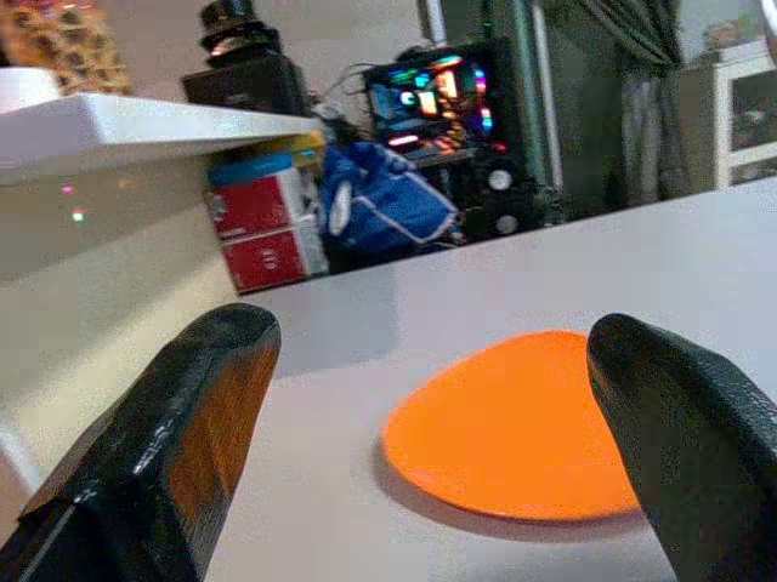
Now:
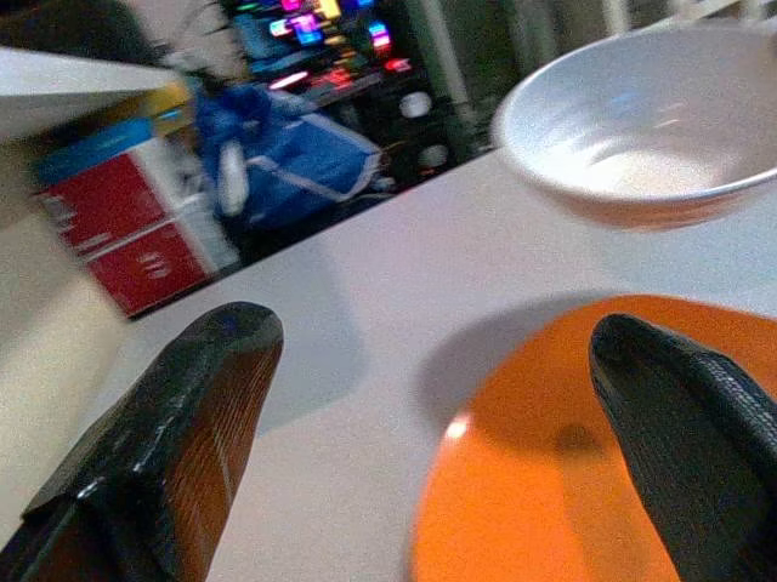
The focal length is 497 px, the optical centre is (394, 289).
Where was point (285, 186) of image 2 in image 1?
[377, 222]
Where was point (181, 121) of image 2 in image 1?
[314, 159]
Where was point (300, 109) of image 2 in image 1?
[405, 166]
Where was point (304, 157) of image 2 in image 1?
[397, 203]
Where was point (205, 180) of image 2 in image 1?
[319, 205]
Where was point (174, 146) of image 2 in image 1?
[305, 176]
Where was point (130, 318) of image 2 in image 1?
[240, 293]
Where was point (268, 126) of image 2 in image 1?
[376, 175]
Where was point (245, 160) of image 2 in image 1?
[352, 197]
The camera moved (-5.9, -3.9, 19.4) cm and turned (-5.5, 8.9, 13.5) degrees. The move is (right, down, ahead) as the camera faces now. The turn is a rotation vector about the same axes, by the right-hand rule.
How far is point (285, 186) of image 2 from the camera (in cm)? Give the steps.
Same point in image 1: (377, 222)
Lens distortion: small
Corrected for the turn = (377, 222) rotated by (5.5, -8.9, -13.5) degrees = (277, 186)
Disparity in x = 277 − 285 = -8 px, too small to triangulate
Estimated depth ≈ 81.4 cm
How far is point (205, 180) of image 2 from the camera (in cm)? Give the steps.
Same point in image 1: (319, 205)
Lens distortion: small
Corrected for the turn = (319, 205) rotated by (5.5, -8.9, -13.5) degrees = (211, 182)
Disparity in x = 211 − 205 = 6 px, too small to triangulate
Estimated depth ≈ 78.9 cm
